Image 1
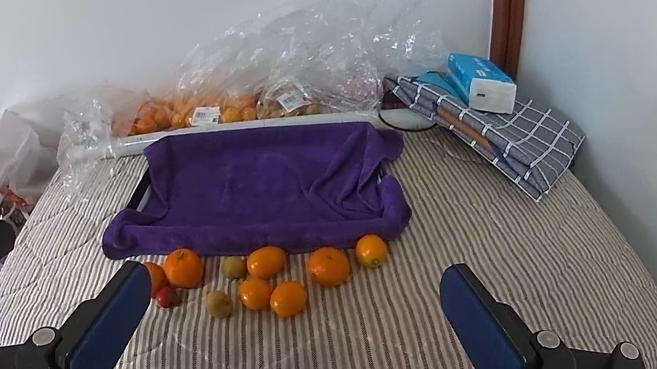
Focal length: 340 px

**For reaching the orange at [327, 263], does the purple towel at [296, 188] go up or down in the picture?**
Down

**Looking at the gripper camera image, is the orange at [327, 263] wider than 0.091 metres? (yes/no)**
No

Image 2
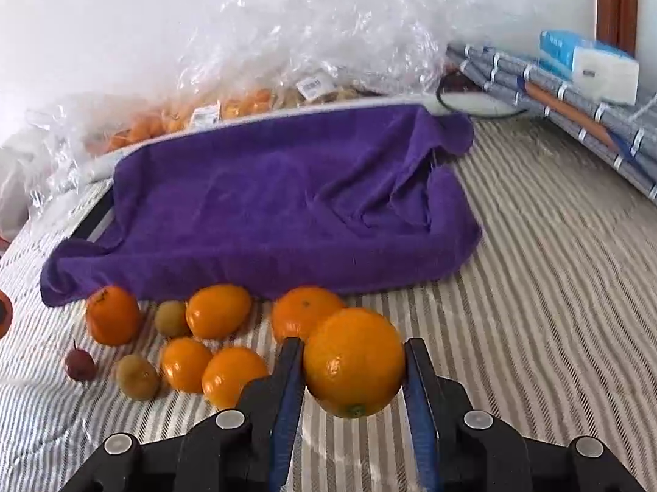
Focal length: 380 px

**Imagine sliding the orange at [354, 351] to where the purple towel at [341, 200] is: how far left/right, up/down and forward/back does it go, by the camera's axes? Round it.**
Left 0.01 metres, then up 0.07 metres, then forward 0.19 metres

